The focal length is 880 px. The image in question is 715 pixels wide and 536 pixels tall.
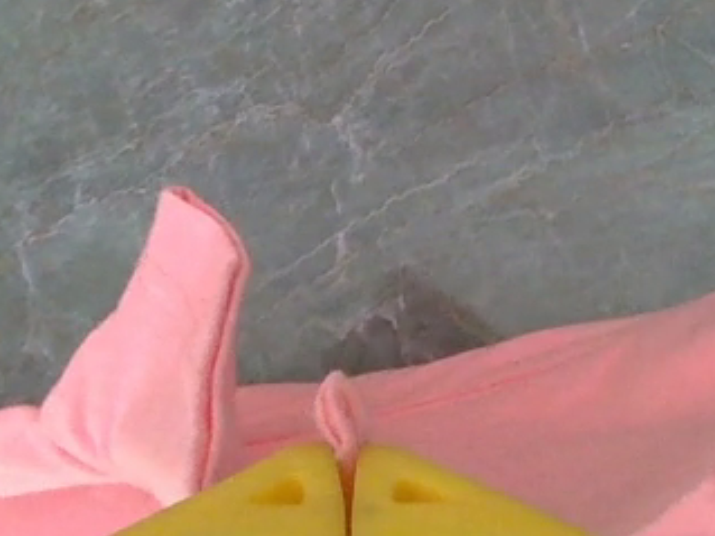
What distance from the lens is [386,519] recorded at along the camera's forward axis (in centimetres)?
7.7

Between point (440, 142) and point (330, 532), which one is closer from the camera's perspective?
point (330, 532)

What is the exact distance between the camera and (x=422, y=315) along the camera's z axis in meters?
0.312

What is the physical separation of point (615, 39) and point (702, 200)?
0.063 metres

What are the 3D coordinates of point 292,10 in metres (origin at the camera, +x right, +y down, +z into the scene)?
(-0.026, -0.102, 0.337)

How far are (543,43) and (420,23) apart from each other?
4.7 cm

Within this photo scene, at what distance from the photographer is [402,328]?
314mm

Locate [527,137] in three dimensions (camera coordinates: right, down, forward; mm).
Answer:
(60, -46, 306)

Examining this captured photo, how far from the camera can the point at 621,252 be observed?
0.965 feet

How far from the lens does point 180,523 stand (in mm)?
77

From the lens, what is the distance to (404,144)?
1.048 feet

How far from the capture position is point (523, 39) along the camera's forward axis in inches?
12.19

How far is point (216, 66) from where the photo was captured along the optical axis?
1.131ft

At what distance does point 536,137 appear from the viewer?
30.5cm

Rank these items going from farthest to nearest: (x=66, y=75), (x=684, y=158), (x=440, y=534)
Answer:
(x=66, y=75) → (x=684, y=158) → (x=440, y=534)

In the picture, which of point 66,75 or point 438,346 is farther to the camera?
point 66,75

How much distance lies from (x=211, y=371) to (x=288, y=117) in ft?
0.450

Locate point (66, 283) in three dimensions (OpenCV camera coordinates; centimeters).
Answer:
(-11.8, 0.6, 35.6)

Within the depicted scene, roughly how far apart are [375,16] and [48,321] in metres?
0.179

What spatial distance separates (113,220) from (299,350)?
0.313 feet

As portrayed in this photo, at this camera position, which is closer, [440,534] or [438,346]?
[440,534]

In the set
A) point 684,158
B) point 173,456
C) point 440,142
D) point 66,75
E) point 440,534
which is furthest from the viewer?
point 66,75

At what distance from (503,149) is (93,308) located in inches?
6.78
